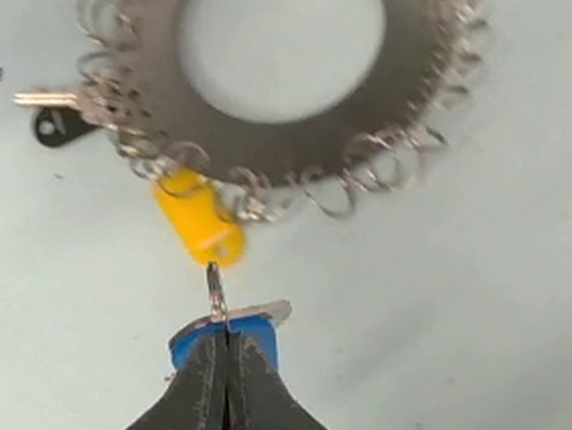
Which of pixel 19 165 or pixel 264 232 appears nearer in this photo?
pixel 264 232

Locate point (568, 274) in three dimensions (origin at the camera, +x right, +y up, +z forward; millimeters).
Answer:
(101, -22, 289)

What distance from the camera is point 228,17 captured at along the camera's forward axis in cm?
33.7

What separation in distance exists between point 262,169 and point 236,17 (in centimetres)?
7.0

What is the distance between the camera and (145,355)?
306 millimetres

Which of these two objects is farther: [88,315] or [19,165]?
[19,165]

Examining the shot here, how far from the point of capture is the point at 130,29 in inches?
13.26

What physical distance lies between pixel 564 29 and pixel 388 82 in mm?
69

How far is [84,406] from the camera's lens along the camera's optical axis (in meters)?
0.30

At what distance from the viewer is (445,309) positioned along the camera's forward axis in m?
0.29

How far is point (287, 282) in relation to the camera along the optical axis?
11.99 inches

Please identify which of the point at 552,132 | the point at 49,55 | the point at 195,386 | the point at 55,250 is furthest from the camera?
the point at 49,55

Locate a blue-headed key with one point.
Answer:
[266, 339]

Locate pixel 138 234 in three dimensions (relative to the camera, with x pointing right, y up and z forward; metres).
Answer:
(-0.060, -0.008, 0.319)

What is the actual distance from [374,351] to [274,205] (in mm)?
68

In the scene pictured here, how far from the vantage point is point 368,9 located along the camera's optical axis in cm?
32.8

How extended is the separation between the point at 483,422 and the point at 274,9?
18.3cm

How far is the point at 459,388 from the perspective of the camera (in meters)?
0.28
